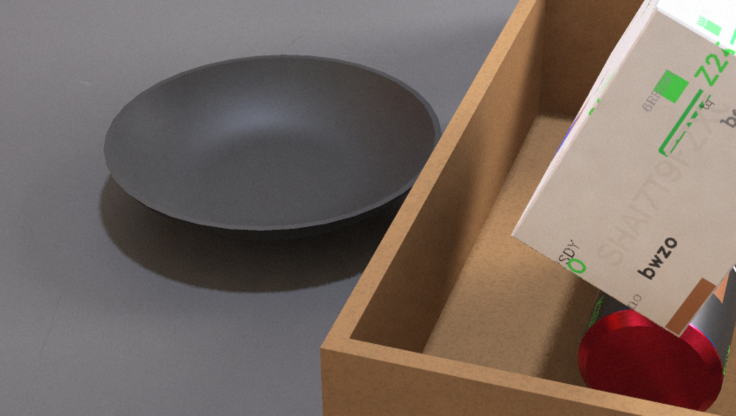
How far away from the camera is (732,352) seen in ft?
1.916

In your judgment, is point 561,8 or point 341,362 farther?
point 561,8

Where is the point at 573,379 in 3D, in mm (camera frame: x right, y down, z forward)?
(80, 67, 572)

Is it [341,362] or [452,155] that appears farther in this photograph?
[452,155]

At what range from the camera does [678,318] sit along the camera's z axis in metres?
0.486

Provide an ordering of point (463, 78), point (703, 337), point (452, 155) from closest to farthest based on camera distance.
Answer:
point (703, 337)
point (452, 155)
point (463, 78)

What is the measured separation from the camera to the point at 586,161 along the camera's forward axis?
47.1 centimetres

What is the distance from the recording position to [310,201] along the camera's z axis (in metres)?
0.676

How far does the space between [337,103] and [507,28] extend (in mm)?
107

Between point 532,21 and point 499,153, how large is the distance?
6.9cm

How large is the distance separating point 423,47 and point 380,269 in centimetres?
31.8

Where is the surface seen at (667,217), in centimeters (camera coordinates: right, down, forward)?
(9.6, 0.3, 47.1)

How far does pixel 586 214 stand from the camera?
1.575ft

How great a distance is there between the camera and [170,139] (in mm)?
708

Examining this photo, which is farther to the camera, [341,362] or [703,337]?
[703,337]

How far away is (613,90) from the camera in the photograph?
457mm

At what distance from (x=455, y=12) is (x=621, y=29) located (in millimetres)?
159

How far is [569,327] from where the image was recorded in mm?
599

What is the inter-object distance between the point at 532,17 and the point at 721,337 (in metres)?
0.213

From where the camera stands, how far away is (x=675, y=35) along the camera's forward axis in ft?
1.451

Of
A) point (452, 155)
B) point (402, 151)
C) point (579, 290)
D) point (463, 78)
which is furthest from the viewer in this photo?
point (463, 78)

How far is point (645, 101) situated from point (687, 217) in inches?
1.63

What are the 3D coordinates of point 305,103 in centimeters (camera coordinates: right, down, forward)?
(-3.1, -5.3, 73.5)
